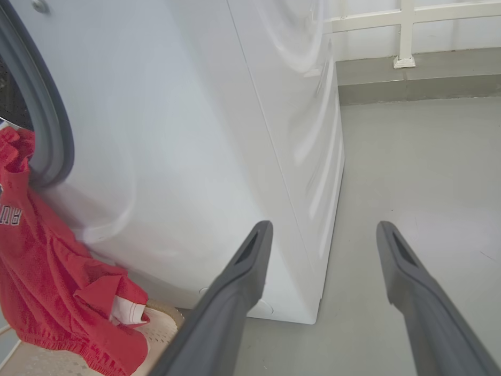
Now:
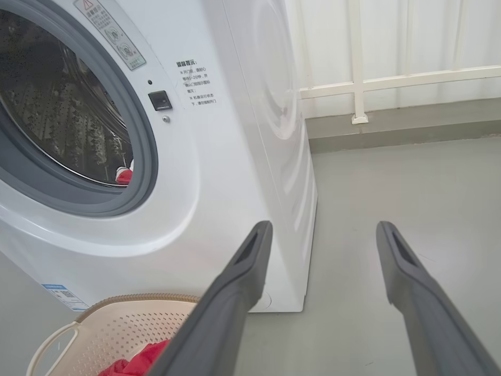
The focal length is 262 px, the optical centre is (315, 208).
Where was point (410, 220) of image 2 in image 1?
[467, 203]
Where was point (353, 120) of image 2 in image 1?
[396, 63]
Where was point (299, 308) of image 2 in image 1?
[310, 320]
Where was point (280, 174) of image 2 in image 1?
[288, 132]
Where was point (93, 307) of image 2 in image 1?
hidden
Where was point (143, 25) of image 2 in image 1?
out of view
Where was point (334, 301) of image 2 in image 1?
[358, 310]
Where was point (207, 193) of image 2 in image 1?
[147, 164]
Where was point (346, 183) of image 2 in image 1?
[381, 145]
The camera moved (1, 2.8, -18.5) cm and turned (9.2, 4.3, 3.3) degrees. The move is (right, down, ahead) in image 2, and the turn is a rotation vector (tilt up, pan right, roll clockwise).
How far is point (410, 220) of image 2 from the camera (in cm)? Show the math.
Same point in image 1: (467, 203)
Lens distortion: small
With the camera's turn undone = (467, 203) rotated by (-9.2, -4.3, -3.3) degrees = (443, 237)
Disparity in x = 443 - 410 = 33 px
Pixels from centre = 443 - 315 = 128 px
Depth = (focal length * move right - pixels from centre * move ahead) / disparity = (262 * 1 - 128 * (-18.5)) / 33 = (262 - (-2368)) / 33 = 2630 / 33 = 79.7 cm
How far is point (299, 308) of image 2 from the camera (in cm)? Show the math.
Same point in image 1: (310, 320)
Lens distortion: small
With the camera's turn undone = (310, 320) rotated by (-9.2, -4.3, -3.3) degrees = (297, 375)
Disparity in y = 375 - 308 = 67 px
Pixels from centre = 375 - 208 = 167 px
Depth = (focal length * move down - pixels from centre * move ahead) / disparity = (262 * 2.8 - 167 * (-18.5)) / 67 = (733.6 - (-3089.5)) / 67 = 3823.1 / 67 = 57.1 cm
